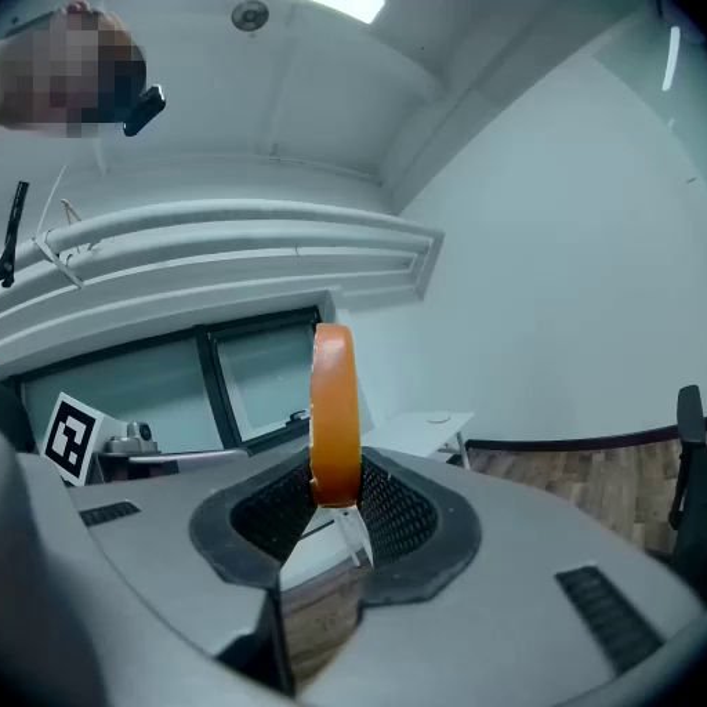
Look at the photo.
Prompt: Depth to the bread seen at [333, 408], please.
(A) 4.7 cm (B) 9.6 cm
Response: (B) 9.6 cm

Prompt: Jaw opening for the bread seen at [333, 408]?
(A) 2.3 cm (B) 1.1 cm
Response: (A) 2.3 cm

